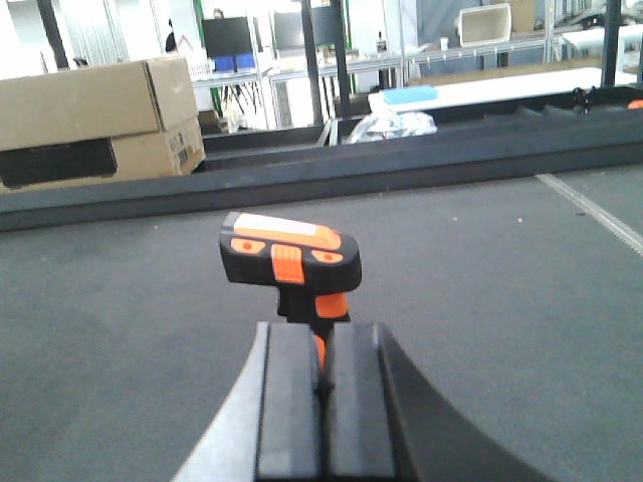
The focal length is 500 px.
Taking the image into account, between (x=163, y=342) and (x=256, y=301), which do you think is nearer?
(x=163, y=342)

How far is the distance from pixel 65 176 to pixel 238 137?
83.1 cm

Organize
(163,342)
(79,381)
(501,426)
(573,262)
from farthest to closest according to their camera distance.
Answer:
1. (573,262)
2. (163,342)
3. (79,381)
4. (501,426)

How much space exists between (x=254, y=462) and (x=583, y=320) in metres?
0.519

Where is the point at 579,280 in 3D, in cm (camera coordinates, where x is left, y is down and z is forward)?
(-29.8, 6.3, 58.2)

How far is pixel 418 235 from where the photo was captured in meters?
0.759

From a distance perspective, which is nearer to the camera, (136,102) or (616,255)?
(616,255)

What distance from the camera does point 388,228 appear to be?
0.799 metres

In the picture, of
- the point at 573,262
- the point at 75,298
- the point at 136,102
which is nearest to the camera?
the point at 573,262

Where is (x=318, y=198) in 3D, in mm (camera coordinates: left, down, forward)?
(5, -56, 985)

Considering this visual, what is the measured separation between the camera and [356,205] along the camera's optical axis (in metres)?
0.918

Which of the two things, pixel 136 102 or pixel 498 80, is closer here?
pixel 136 102

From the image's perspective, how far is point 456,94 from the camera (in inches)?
90.21

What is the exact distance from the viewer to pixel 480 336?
0.507 metres

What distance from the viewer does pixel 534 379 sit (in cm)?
44.1

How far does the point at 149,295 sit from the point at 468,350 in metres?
0.435

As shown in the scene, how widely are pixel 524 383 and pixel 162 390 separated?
0.341 m

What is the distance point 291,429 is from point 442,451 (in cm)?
2.4

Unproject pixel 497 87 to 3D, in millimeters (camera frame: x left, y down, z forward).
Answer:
(-820, -647, 2330)

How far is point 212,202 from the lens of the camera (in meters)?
1.005

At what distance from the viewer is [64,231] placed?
1.007 metres

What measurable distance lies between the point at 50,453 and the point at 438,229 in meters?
0.566

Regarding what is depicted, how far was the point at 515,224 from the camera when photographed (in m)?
0.745
